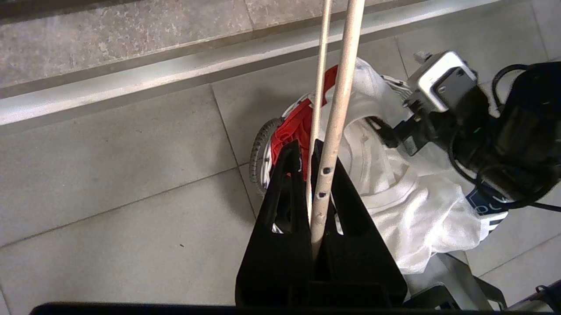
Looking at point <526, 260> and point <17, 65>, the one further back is point <526, 260>.
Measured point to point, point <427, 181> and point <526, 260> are 89.3 centimetres apart.
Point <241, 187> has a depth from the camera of 78.9 centimetres.
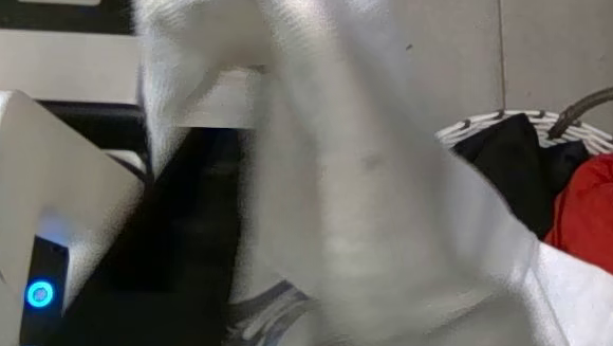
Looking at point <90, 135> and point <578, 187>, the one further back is point <578, 187>.
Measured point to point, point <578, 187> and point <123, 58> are 44.0 centimetres apart.
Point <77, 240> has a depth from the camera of 43.8 centimetres.
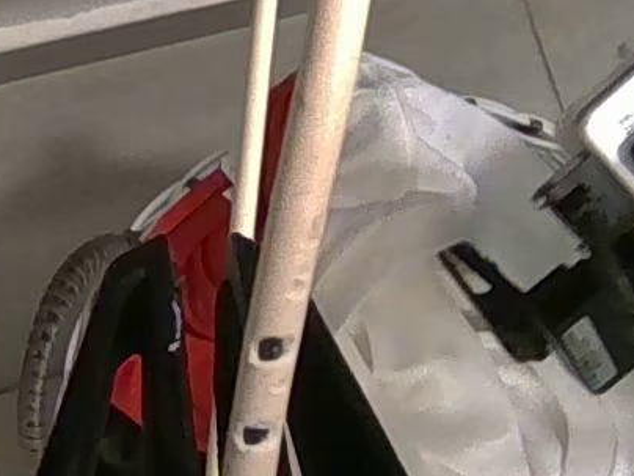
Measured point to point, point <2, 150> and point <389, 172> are 44.7 centimetres apart.
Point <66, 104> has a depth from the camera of 83.4 centimetres.
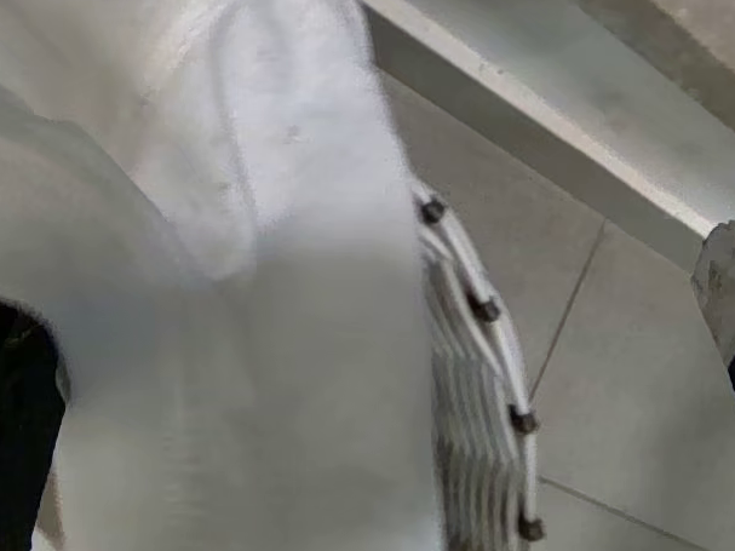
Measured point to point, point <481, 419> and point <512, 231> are 40.5 centimetres apart.
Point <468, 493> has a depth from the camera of 30.8 centimetres.
